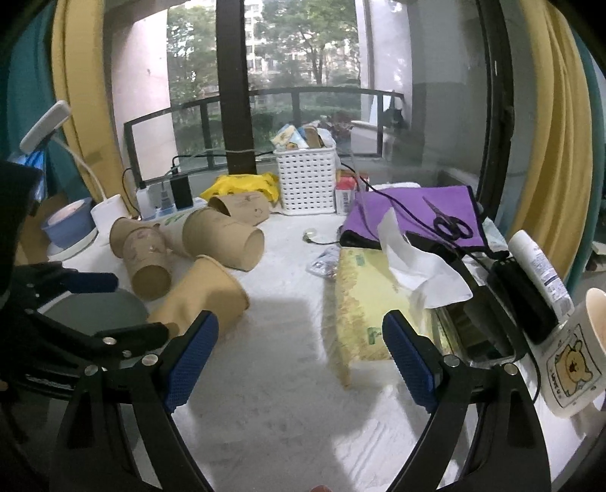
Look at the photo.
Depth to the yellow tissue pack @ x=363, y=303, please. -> 170 millimetres
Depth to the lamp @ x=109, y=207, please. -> 384 millimetres
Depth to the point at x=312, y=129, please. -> 360 millimetres
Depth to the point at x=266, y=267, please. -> 296 millimetres
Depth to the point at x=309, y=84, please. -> 448 millimetres
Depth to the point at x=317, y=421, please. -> 135 millimetres
